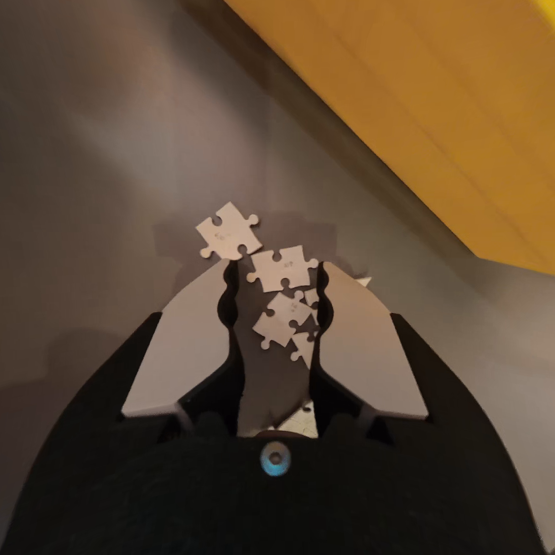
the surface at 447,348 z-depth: 16.9 cm.
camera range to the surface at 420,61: 7.2 cm.
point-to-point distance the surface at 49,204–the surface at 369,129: 17.1 cm.
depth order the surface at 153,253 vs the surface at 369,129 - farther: The surface at 153,253.
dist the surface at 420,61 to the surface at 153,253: 14.2 cm.
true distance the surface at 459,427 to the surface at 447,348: 13.4 cm.
